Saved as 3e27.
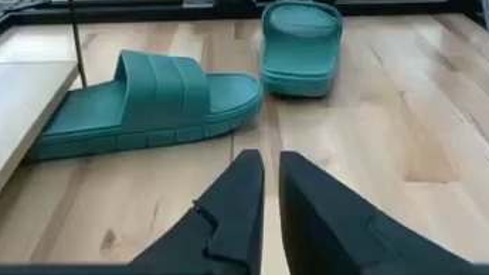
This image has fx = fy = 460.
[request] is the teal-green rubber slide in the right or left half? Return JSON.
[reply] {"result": "left"}
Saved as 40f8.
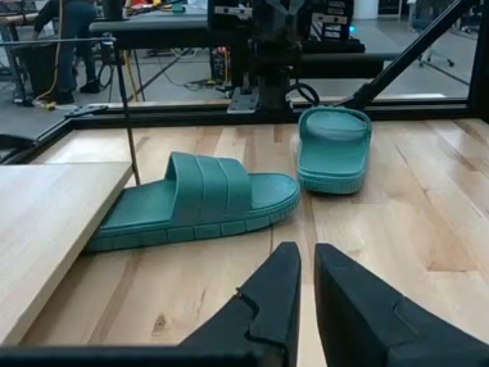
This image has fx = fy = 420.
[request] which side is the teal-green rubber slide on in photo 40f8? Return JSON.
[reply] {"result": "right"}
